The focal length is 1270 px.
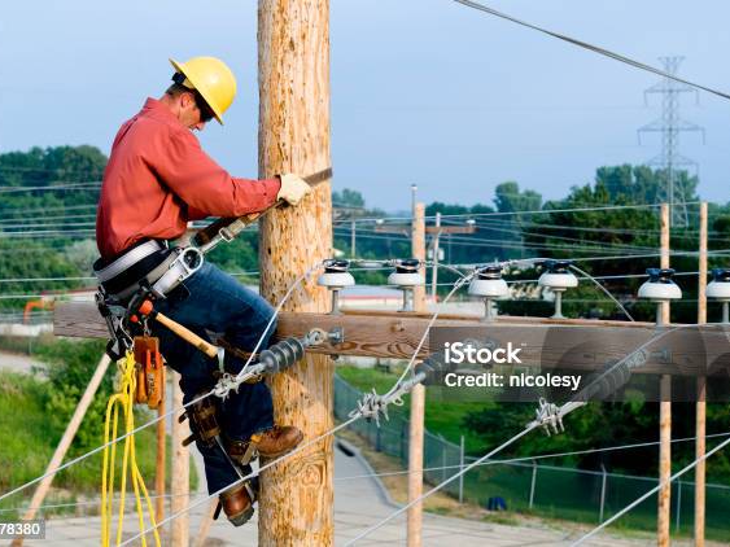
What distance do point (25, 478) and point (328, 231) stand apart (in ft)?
73.8

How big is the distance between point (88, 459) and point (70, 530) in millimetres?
5456

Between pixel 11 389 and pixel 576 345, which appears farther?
pixel 11 389

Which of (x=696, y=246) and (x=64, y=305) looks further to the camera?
(x=696, y=246)

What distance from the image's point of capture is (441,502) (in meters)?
27.8

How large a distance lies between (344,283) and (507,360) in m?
0.76

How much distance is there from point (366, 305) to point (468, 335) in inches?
1681

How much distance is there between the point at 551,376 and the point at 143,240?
1.80 metres

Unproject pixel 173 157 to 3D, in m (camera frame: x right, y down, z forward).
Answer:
(-0.78, -0.47, 5.14)

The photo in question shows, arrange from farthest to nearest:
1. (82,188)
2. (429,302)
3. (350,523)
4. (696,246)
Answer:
(82,188)
(429,302)
(696,246)
(350,523)

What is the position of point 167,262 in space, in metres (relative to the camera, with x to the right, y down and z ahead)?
(-0.81, -0.05, 5.20)

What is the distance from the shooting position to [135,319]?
5.33 meters

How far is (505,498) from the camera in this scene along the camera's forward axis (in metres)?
28.3

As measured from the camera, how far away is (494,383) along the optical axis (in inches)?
221

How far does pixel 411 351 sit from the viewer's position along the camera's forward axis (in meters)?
5.31

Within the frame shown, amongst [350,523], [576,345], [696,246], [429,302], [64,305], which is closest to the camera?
[576,345]

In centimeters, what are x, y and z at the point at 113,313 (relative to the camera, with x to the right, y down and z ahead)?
(-106, 17, 537)

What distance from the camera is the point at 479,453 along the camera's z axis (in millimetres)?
34018

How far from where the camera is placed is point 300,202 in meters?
5.57

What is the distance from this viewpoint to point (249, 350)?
215 inches

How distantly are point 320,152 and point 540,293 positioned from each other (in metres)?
30.0

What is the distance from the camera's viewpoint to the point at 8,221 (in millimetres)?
52543

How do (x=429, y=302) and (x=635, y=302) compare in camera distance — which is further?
(x=429, y=302)
